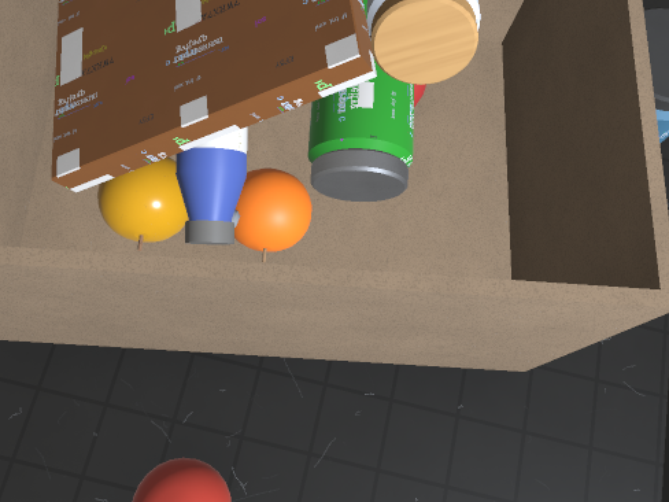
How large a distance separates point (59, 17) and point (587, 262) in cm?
36.0

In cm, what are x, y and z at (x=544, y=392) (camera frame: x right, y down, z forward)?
(15.9, 10.7, 53.9)

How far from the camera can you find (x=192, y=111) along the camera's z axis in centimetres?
36.3

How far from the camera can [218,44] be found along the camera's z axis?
0.370m

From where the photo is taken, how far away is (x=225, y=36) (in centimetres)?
36.9

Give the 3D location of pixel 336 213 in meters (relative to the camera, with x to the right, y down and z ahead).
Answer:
(0.002, -0.030, 0.566)

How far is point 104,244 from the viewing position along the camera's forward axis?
543mm

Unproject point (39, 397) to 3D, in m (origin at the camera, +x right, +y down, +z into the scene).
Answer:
(-0.213, 0.105, 0.509)

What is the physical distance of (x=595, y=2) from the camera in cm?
42.7

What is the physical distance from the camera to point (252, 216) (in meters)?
0.496

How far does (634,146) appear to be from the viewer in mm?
368

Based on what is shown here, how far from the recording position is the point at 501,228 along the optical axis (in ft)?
1.879

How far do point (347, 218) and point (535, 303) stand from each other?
248 millimetres

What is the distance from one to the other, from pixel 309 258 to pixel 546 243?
17.9 centimetres

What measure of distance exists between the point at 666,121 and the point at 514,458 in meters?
0.263

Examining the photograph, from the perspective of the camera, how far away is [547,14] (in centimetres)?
51.1
